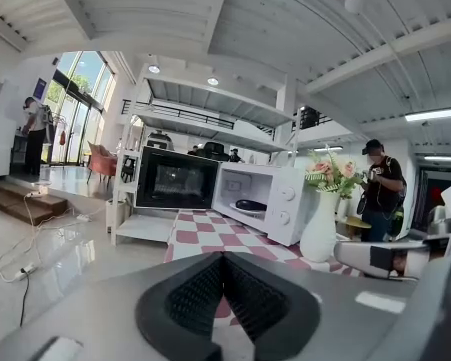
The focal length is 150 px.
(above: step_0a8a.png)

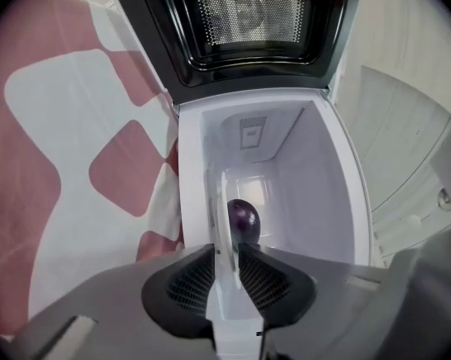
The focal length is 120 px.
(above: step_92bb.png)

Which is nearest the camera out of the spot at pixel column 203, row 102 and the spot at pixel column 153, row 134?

the spot at pixel column 153, row 134

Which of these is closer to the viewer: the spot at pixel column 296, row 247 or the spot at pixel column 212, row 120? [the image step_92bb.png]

the spot at pixel column 212, row 120

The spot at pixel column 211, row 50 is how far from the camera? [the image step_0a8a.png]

~189.3cm

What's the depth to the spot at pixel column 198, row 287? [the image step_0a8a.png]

~7.2cm

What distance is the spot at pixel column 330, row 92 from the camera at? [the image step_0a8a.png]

~234.2cm

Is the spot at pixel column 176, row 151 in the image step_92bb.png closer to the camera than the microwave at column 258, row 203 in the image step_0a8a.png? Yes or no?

yes

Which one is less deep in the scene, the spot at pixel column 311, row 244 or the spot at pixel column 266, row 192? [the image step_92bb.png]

the spot at pixel column 311, row 244

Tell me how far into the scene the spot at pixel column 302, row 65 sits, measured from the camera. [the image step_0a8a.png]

~194.8cm

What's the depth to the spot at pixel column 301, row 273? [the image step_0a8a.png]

~6.5cm

